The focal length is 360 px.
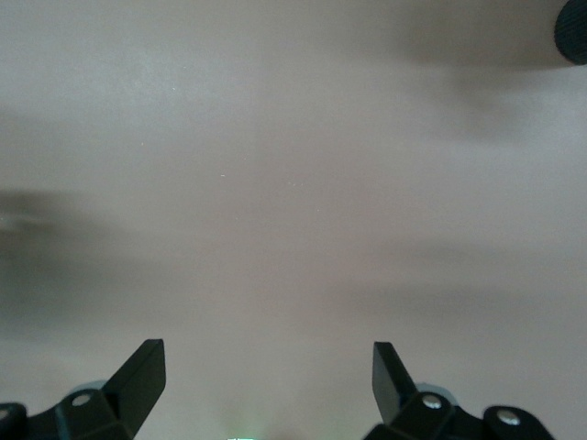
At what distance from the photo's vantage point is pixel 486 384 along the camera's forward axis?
600 millimetres

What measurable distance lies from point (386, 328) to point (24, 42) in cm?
70.2

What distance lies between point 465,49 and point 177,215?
0.489 metres

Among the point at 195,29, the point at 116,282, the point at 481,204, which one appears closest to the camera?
the point at 195,29

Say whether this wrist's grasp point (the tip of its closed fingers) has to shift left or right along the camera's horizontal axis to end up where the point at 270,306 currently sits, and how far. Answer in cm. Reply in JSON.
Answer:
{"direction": "left", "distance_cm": 3.1}

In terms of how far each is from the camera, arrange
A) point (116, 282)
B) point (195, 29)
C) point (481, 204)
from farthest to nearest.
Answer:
point (116, 282), point (481, 204), point (195, 29)

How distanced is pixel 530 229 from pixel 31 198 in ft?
2.576

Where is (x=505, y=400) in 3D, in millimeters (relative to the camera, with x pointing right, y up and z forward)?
(362, -308, 605)

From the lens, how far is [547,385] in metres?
0.597

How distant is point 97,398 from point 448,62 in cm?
55.7

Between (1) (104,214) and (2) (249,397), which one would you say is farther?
(2) (249,397)

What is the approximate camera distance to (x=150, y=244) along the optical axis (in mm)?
568

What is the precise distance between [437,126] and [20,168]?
25.27 inches

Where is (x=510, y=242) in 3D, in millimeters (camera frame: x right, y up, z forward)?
(335, -33, 550)

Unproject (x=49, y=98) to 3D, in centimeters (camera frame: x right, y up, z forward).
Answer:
(-36.8, 18.4, 52.7)

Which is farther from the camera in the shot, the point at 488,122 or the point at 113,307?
the point at 113,307

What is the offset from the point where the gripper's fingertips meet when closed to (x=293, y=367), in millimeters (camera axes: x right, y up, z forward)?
(6, -190, 441)

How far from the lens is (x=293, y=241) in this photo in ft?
1.836

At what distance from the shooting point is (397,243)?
556 mm

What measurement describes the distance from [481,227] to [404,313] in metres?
0.182

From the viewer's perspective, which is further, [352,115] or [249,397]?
[249,397]

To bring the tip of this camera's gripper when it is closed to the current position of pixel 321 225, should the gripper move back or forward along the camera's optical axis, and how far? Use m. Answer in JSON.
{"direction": "forward", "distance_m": 0.390}

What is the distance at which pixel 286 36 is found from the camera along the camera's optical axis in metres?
0.500

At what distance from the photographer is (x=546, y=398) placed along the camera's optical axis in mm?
602

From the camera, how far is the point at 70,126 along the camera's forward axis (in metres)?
0.534

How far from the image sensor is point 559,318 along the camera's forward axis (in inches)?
22.55

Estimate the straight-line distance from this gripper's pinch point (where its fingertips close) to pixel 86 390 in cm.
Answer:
7.6
